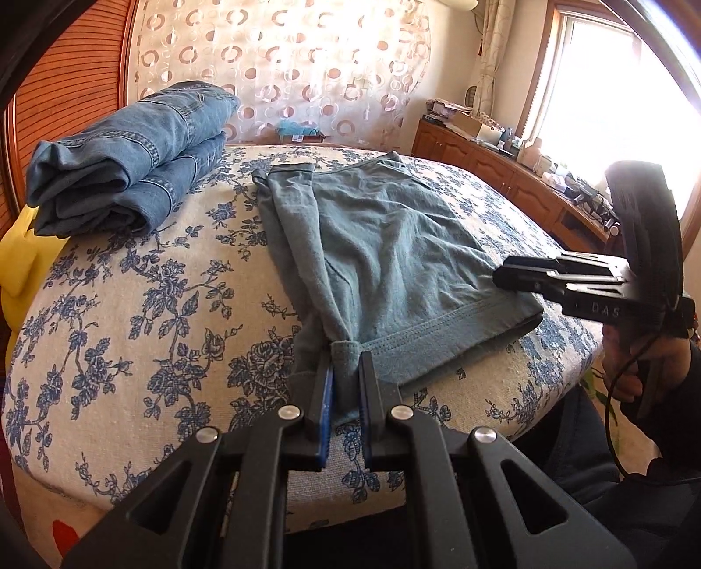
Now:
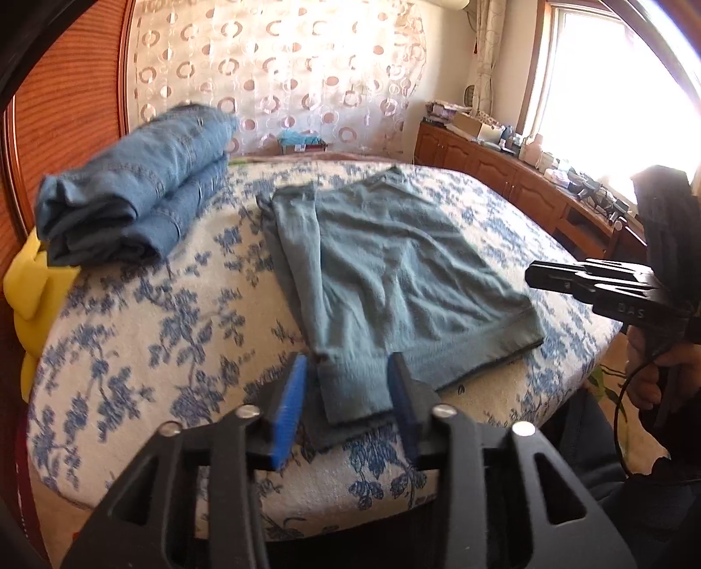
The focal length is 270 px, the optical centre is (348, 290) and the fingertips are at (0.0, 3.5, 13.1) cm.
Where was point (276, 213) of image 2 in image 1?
[272, 188]
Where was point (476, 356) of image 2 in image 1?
[473, 333]
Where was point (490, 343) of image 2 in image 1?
[487, 320]
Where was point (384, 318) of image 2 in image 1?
[379, 296]
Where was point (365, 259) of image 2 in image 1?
[362, 234]
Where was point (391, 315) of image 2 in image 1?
[386, 293]
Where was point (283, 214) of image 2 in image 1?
[280, 189]
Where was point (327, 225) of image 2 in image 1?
[324, 203]
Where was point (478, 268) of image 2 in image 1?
[473, 251]
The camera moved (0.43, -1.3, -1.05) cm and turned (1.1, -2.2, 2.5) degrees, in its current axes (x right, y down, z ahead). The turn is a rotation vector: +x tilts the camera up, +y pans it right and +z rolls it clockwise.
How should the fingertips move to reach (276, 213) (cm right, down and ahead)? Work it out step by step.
Match in image 1: (272, 188)
Lens distortion: too large to triangulate
Depth by eye ≈ 25.4 cm
Right of the camera ≈ -7.1 cm
Down from the camera ≈ -7.7 cm
From the fingertips = (right, down, depth) - fingertips = (-7.1, -7.7, 25.4) - (0.0, 3.5, 13.1) = (-7.1, -11.2, 12.3) cm
Would closing now pinch that exact spot? no
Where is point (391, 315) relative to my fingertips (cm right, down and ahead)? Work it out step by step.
Match in image 1: (386, 293)
Lens distortion: small
Corrected for the turn = (386, 293) rotated by (-1.1, 2.2, -2.5) degrees = (397, 296)
Parallax in y = 296 - 315 = -19 px
Pixels from centre = 296 - 290 = 6 px
Depth = (focal length * move down - pixels from centre * move ahead) / parallax = (270 * (-1.3) - 6 * (-1.05)) / (-19) = (-351 - (-6.3)) / (-19) = -344.7 / (-19) = 18.1 cm
Right of the camera = (x - centre x) * depth / focal length = (391 - 348) * 18.1 / 270 = 2.9 cm
Down from the camera = (y - centre y) * depth / focal length = (315 - 290) * 18.1 / 270 = 1.7 cm
From the fingertips = (right, down, depth) - fingertips = (2.9, 1.7, 18.1) - (0.0, 3.5, 13.1) = (2.9, -1.8, 5.0) cm
Would closing now pinch that exact spot? no
